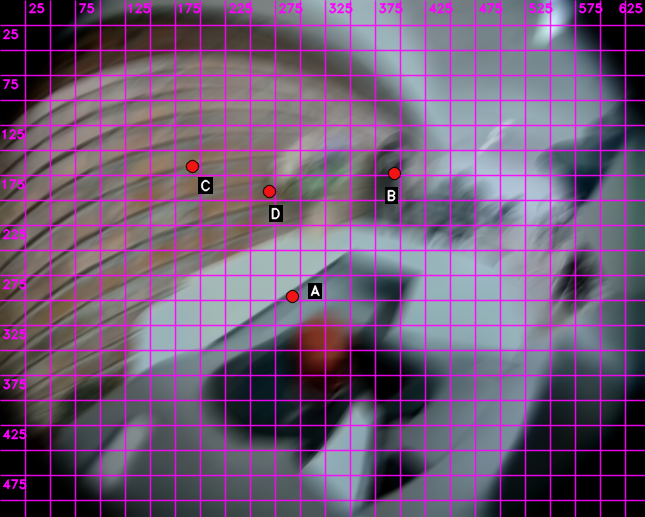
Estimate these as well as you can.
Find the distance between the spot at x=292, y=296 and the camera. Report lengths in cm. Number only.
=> 22.1
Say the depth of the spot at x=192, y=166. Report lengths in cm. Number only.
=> 23.0
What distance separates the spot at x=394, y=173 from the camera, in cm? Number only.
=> 52.2
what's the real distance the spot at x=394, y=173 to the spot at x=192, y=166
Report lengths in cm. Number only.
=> 64.0
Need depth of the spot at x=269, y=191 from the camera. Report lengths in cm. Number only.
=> 37.5
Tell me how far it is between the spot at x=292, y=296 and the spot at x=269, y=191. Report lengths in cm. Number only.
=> 29.6
